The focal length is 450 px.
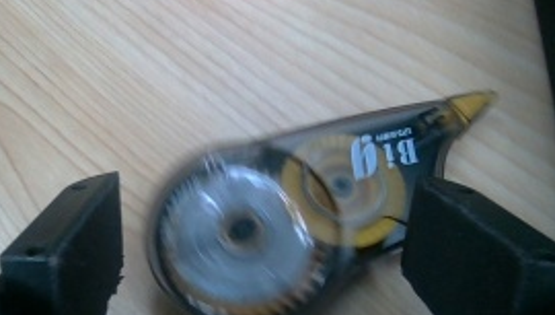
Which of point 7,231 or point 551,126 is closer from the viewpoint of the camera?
point 7,231

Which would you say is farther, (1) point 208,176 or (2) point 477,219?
(1) point 208,176

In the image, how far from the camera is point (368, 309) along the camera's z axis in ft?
0.369

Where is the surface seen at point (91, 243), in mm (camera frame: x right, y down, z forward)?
(-34, 16, 77)

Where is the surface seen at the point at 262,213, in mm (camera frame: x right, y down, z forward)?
(-4, 13, 106)

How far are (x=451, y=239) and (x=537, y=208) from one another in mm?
58

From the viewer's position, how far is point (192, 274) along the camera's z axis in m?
0.103

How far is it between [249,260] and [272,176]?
0.021 m

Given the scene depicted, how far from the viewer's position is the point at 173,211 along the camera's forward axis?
106mm

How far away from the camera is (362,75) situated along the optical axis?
148 millimetres

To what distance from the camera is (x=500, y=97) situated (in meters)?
0.145

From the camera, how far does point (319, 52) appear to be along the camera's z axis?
152mm

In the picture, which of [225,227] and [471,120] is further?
[471,120]

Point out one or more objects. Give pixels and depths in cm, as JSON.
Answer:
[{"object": "correction tape dispenser", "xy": [292, 221], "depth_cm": 10.6}]

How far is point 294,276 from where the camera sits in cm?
10.4

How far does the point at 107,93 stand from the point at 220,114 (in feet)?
0.126

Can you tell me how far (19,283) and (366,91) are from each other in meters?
0.113

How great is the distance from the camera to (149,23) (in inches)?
6.13
